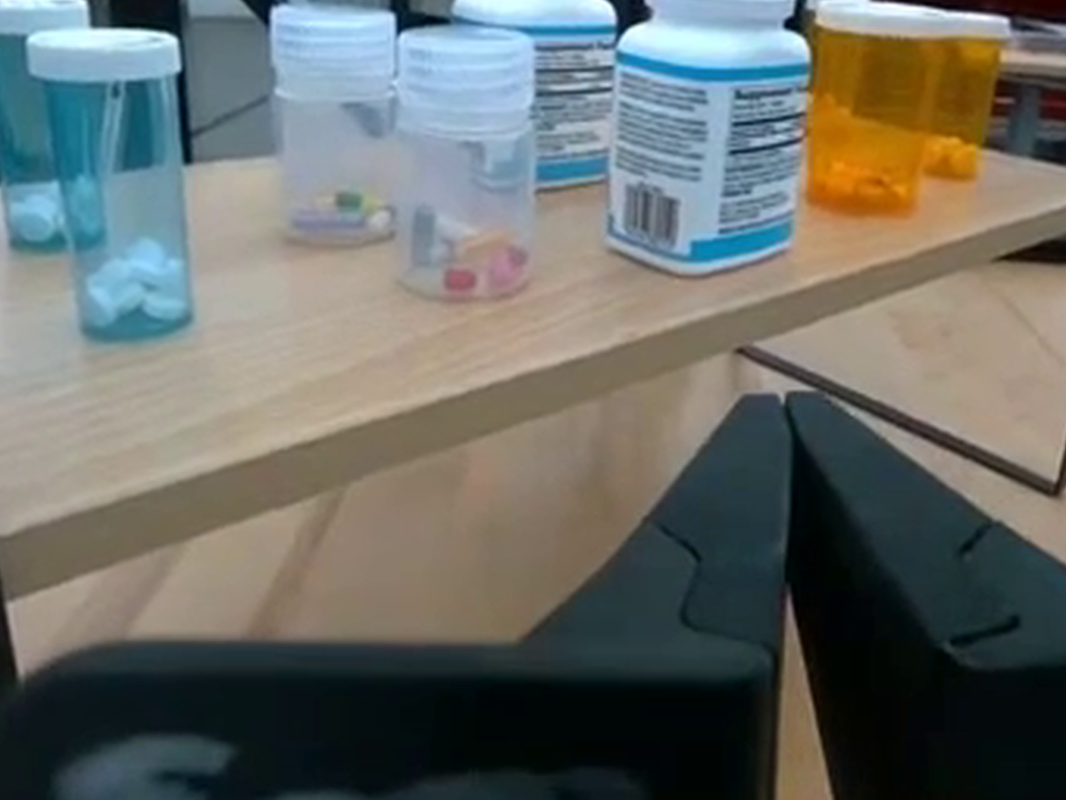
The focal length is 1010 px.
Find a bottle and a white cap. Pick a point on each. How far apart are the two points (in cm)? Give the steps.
Bottle: at (714, 64), depth ≈ 24.8 cm
White cap: at (73, 54), depth ≈ 18.8 cm
Difference in the image plane ≈ 12.3 cm
Depth difference = 24.8 − 18.8 = 6.0 cm
Total distance = √(difference in the image plane² + depth difference²) = √(12.3² + 6.0²) = 13.7 cm
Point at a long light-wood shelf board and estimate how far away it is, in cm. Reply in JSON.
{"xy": [332, 376], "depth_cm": 19.5}
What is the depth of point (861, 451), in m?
0.088
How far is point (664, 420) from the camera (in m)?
0.491
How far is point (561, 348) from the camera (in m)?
0.215
